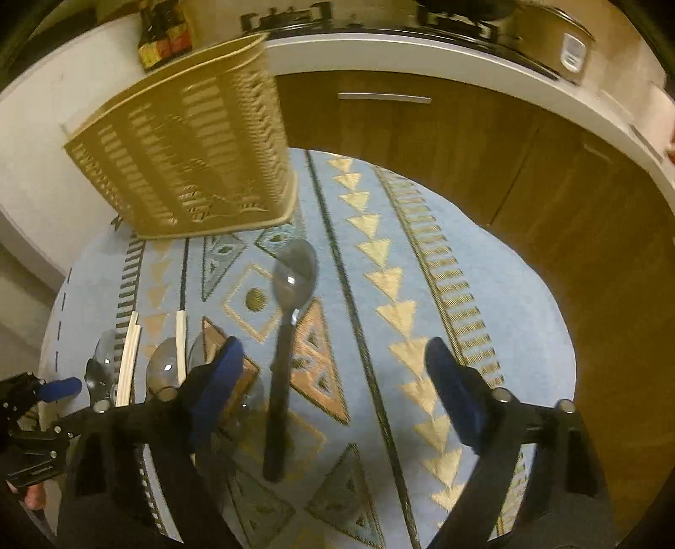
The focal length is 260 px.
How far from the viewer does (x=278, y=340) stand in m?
0.173

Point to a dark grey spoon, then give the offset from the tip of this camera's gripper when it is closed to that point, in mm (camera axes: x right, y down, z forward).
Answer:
[295,270], offset (-33, -41, 68)

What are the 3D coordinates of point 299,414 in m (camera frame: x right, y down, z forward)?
(-0.024, 0.089, 0.149)

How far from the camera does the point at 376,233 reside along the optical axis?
0.208m

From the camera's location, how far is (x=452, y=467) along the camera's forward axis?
123 mm

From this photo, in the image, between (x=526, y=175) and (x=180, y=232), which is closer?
(x=180, y=232)

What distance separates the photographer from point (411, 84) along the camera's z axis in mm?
301

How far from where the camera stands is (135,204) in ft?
0.586

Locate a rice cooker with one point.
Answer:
[565,42]

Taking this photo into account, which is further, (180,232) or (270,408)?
(180,232)

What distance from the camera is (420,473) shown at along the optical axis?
0.124m

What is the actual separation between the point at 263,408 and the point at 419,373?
10.6 centimetres

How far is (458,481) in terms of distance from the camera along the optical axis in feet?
0.386

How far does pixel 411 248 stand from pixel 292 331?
0.363 feet

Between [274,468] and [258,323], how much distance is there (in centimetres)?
10.4

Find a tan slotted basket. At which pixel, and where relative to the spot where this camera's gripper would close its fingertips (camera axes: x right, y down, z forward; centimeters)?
(190, 160), offset (-10.3, -11.6, 1.8)

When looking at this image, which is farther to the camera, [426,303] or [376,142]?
[376,142]

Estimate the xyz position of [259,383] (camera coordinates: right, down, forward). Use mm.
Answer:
(-52, 73, 160)

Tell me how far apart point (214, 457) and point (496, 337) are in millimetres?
220

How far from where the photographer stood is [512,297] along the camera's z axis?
17.5 centimetres
